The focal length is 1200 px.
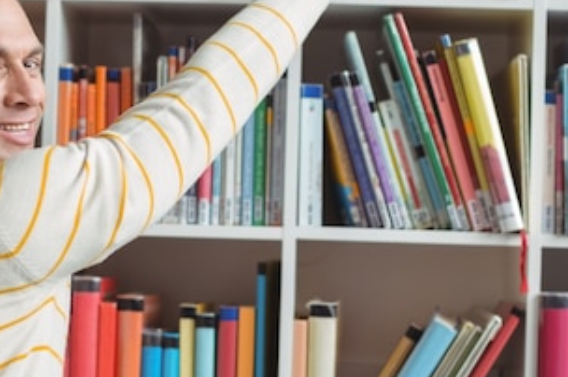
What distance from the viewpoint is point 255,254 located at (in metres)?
2.59

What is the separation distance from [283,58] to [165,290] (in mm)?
1123

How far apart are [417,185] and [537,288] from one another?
282mm

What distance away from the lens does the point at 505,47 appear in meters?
2.56

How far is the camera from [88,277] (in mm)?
2239

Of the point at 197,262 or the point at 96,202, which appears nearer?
the point at 96,202

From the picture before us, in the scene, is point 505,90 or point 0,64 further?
point 505,90

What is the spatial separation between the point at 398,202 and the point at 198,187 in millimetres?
370

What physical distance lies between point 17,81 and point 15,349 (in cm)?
37

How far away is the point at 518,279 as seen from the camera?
2.26m

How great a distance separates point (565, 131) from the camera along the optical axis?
221cm

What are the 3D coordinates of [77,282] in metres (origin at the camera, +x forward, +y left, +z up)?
(2.20, 0.38, -0.17)

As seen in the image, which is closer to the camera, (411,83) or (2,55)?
(2,55)

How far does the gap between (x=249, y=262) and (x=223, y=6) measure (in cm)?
61

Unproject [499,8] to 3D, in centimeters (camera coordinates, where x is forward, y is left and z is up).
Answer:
(221, -39, 33)

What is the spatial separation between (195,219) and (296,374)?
0.34 metres

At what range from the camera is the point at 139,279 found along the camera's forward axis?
257cm

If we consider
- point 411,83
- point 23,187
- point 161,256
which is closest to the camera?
point 23,187

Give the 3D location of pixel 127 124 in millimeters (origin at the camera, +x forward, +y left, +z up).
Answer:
(1421, 186, 77)

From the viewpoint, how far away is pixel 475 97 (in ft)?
7.06

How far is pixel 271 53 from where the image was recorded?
5.05 ft

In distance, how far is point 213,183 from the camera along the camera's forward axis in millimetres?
2231

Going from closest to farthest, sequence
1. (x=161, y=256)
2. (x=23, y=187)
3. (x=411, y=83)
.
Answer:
(x=23, y=187) → (x=411, y=83) → (x=161, y=256)
